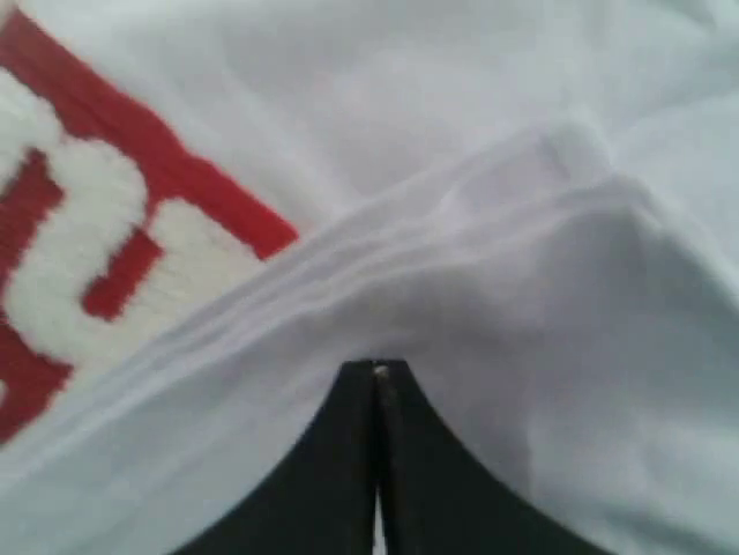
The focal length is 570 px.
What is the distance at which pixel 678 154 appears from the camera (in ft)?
0.414

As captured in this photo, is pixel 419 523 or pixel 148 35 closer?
pixel 419 523

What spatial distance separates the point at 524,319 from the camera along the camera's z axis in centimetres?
12.2

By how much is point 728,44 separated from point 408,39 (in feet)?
0.231

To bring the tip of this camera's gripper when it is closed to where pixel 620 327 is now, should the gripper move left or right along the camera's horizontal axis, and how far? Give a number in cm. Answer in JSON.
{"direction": "right", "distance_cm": 5.3}

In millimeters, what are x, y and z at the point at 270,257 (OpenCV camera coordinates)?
(-21, 1, 121)

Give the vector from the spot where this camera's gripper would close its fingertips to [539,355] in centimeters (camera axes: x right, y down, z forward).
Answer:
(3.6, -1.0, 0.4)

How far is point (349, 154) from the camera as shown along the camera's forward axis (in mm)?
127

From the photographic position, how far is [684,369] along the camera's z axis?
123 mm

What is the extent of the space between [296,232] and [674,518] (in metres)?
0.098

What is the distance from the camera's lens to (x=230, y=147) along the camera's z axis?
125mm

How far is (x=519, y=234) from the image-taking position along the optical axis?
12.3 cm

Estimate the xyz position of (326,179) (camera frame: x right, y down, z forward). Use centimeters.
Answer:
(-0.9, -1.6, 12.6)

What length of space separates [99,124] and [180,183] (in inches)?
0.87

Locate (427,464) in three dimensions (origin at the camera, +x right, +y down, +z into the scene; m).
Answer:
(0.008, 0.029, 0.078)

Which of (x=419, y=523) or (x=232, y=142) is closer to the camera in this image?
(x=419, y=523)

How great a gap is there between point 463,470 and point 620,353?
0.065 metres

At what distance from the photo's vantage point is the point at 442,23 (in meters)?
0.132

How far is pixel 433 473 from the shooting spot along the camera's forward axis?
7.5cm

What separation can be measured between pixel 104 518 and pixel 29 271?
53 mm

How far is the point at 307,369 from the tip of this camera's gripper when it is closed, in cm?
1.6

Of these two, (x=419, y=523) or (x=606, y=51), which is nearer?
(x=419, y=523)

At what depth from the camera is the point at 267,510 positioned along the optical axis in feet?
0.220

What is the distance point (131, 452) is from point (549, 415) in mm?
87
